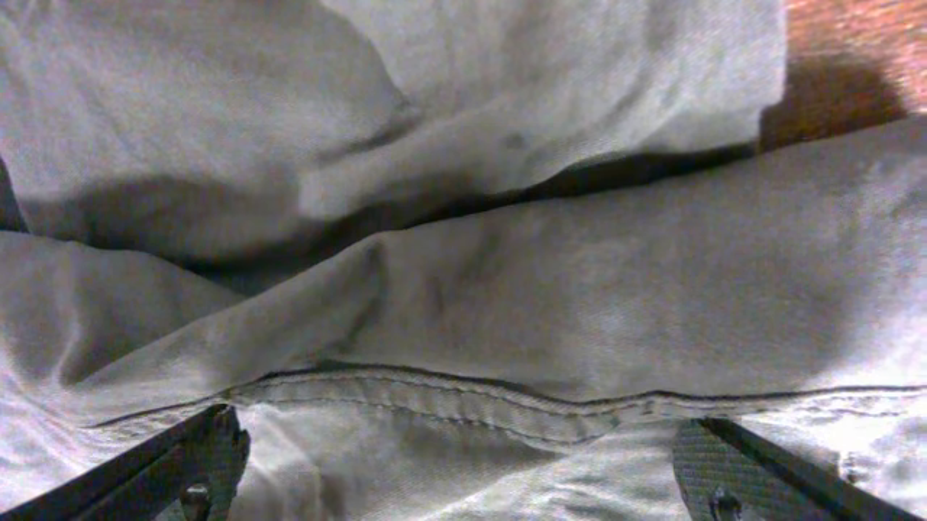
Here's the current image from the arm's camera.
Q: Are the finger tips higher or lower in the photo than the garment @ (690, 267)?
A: lower
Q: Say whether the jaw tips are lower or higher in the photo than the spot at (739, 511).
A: higher
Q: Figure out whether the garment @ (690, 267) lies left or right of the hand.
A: right
